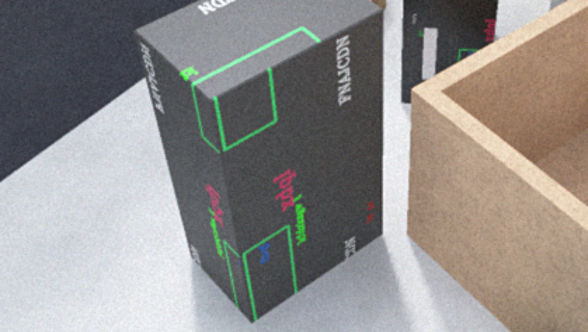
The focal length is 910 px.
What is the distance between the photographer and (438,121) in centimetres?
45.2

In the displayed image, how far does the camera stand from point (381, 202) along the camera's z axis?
0.53 m

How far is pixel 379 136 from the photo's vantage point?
0.48 metres

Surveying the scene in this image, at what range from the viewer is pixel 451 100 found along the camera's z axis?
1.483 ft

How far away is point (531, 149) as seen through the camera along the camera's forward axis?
55.9 cm

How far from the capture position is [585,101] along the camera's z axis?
22.35 inches

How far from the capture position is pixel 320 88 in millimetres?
429

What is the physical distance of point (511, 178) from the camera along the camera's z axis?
42.1cm
